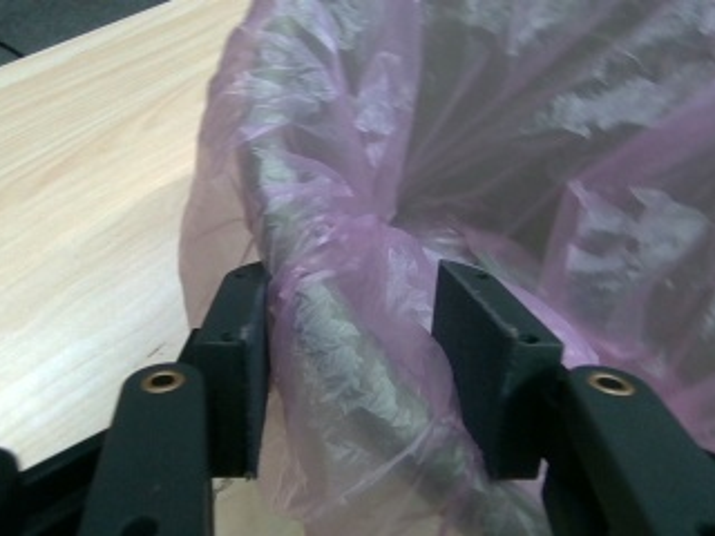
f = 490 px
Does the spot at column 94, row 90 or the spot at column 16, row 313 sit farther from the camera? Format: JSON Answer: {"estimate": "spot at column 94, row 90"}
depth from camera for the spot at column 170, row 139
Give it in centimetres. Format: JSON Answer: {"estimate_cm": 34.0}
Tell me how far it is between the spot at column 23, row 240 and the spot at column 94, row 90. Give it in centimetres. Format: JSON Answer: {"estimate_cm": 13.7}
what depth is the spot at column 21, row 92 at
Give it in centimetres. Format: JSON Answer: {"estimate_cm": 33.0}
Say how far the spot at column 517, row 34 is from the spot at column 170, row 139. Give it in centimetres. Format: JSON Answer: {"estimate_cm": 23.9}
